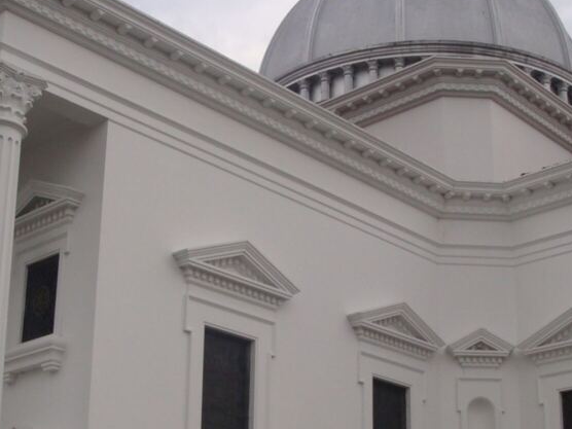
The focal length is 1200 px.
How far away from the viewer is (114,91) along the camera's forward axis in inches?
634

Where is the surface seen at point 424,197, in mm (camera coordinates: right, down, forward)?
(2440, -303, 21191)

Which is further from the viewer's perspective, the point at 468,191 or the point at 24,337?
the point at 468,191

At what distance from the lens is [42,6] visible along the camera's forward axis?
15.3 m

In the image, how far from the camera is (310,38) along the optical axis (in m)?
29.8

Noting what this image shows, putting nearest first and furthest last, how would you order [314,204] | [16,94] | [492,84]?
[16,94] → [314,204] → [492,84]

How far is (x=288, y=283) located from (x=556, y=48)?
14473mm

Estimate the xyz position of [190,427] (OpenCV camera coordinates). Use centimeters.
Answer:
(-125, 279, 1561)

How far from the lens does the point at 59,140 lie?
1660cm

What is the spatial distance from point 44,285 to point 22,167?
1.87m

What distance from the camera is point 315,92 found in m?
28.8

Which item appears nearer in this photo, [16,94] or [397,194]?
[16,94]

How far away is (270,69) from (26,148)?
46.9 ft

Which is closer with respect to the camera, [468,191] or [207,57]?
[207,57]

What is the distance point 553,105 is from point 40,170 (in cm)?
1177

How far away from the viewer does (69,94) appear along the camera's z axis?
1553 cm

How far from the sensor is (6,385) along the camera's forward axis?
16.0 metres

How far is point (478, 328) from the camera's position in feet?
68.2

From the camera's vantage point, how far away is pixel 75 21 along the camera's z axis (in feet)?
51.5

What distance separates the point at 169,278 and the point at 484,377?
6.86m

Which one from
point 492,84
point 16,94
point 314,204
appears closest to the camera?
point 16,94

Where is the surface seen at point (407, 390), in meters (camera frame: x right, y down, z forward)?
(2.03, 2.93, 19.81)

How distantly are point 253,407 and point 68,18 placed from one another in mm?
5802
